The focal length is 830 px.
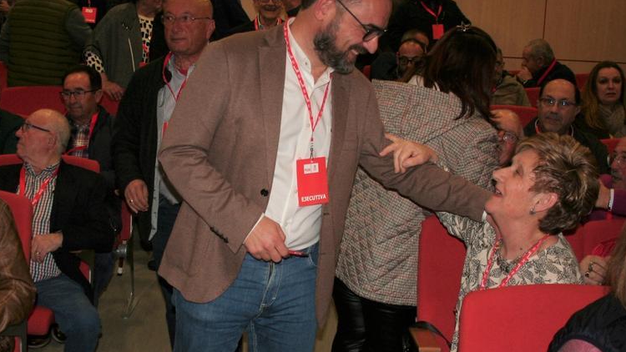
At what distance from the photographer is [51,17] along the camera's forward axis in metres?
5.62

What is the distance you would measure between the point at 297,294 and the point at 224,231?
39 centimetres

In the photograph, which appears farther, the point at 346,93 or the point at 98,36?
the point at 98,36

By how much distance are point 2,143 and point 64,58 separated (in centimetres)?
156

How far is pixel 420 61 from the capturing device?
3.14 m

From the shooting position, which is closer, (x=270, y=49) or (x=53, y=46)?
(x=270, y=49)

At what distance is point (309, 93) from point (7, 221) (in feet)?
3.72

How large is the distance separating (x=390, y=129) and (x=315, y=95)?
595 millimetres

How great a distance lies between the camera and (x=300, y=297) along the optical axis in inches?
89.3

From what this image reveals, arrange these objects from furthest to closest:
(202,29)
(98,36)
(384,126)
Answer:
1. (98,36)
2. (202,29)
3. (384,126)

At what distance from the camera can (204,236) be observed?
215 centimetres

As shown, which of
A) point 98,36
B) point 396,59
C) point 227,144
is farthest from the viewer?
point 396,59

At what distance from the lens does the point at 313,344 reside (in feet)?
7.77

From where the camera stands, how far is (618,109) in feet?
18.2

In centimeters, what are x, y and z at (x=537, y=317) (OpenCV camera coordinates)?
(55, 35, 210)

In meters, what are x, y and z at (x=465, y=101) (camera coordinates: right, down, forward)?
(0.49, -0.24, 2.75)

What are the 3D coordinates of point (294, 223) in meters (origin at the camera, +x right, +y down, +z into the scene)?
(-0.05, 0.12, 2.18)

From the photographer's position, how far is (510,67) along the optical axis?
9.76 meters

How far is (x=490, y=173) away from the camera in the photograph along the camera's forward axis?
9.04ft

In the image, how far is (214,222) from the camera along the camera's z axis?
77.8 inches

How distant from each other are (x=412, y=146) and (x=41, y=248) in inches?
67.2

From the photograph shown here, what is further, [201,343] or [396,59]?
[396,59]

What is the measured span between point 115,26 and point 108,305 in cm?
184
